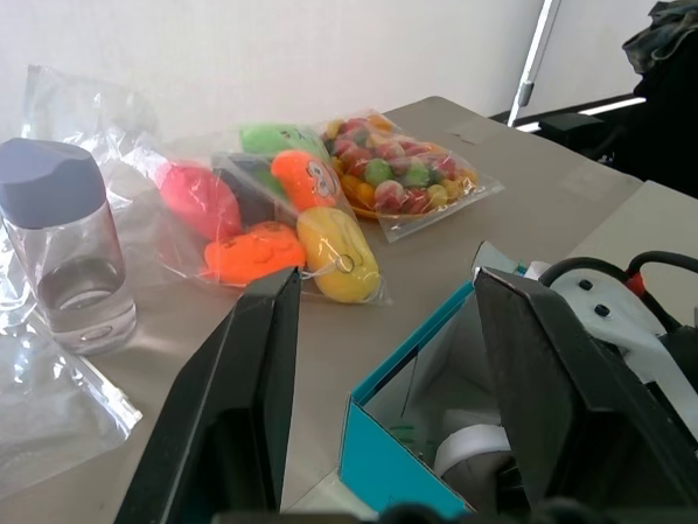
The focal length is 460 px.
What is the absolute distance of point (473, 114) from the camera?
79.3 cm

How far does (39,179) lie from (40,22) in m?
0.313

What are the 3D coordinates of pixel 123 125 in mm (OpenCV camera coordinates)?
(-172, -104, 346)

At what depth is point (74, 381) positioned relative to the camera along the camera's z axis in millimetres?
318

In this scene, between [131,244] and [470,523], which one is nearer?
[470,523]

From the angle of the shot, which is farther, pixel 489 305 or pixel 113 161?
pixel 113 161

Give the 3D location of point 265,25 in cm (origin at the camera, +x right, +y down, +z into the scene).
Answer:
(-11.7, -33.2, 63.5)

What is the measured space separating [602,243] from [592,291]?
372mm

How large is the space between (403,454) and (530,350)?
5.60 inches

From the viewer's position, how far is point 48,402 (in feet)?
0.989

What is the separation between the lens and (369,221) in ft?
1.547

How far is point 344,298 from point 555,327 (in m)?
0.296

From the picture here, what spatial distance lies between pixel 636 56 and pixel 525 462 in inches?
54.81

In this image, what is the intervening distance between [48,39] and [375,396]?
493mm

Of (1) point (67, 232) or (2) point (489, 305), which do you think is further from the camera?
(1) point (67, 232)

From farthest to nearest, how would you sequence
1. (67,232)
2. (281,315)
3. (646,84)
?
(646,84), (67,232), (281,315)

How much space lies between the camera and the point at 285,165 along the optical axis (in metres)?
0.399

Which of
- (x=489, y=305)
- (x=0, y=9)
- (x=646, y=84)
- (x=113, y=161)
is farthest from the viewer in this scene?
(x=646, y=84)

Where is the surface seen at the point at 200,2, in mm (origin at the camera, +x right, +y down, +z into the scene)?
(-182, -318, 554)

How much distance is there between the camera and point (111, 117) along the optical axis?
342 mm

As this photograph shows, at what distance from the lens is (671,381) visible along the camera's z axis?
0.492 feet

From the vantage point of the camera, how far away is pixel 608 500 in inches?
2.58

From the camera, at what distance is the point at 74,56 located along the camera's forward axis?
0.483 metres
